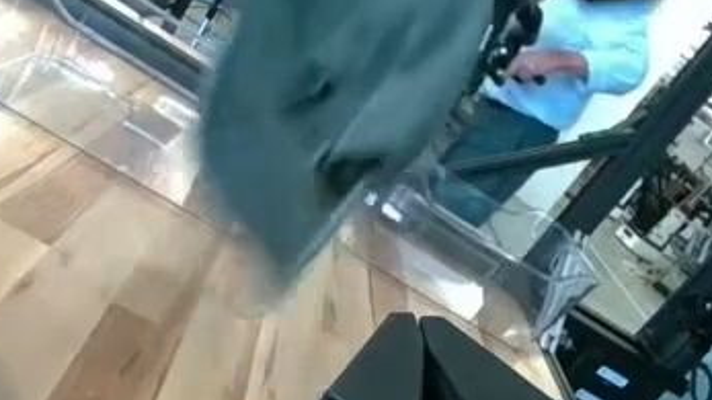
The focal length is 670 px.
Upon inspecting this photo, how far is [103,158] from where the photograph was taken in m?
0.47

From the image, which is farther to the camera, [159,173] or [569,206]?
[569,206]

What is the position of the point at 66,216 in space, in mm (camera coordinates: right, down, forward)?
(-170, 10, 391)

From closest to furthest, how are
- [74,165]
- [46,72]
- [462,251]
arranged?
1. [74,165]
2. [46,72]
3. [462,251]

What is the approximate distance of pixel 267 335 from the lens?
41.1 centimetres

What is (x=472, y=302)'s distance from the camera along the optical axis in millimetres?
673

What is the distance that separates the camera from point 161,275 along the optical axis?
0.40m

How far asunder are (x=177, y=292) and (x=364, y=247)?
0.25 m

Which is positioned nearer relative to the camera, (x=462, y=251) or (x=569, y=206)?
(x=462, y=251)

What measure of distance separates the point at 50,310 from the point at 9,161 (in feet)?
0.41

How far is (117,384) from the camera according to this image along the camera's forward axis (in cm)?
30.8

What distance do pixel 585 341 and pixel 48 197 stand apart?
726 mm

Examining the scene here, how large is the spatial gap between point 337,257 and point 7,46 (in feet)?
0.99

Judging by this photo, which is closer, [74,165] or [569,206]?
[74,165]

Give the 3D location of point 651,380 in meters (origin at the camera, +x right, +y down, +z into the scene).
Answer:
(0.406, 0.248, 0.891)

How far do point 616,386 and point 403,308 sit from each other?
499 millimetres

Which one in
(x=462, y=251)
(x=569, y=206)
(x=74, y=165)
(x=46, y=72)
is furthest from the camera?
(x=569, y=206)

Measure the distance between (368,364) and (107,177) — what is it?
0.41m

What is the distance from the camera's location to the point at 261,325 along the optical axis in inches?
16.40

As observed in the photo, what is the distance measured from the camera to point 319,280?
1.675 feet

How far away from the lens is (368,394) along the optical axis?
0.244ft

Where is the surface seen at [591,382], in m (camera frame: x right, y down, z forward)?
(0.329, 0.255, 0.905)

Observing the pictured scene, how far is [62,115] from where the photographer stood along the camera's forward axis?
0.48m
